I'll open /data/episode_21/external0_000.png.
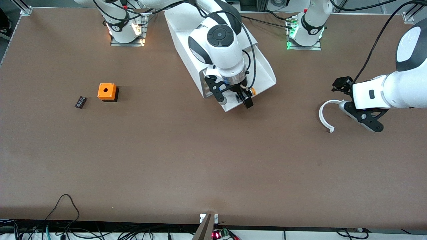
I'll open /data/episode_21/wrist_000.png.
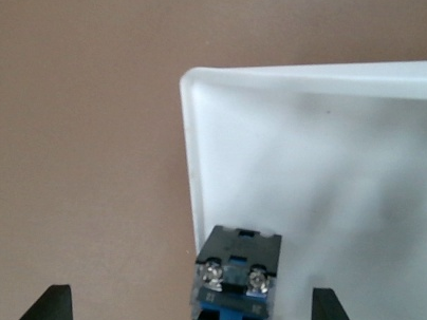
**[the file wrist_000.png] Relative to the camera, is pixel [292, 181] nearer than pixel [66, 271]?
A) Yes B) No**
A

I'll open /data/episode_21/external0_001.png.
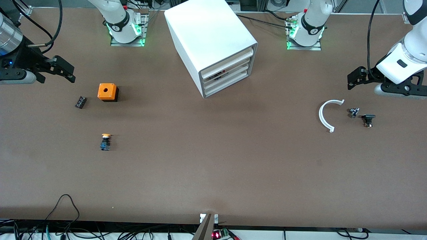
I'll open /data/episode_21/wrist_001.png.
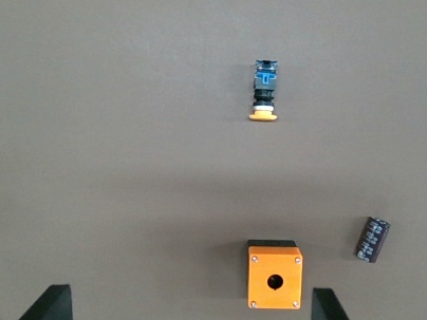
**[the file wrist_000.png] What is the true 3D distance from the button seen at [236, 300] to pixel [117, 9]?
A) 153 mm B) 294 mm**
B

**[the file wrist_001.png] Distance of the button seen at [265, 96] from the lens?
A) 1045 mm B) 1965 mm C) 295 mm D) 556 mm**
D

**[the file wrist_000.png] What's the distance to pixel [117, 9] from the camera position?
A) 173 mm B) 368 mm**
B

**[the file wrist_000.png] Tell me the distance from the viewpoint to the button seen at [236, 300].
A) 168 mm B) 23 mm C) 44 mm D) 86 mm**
A

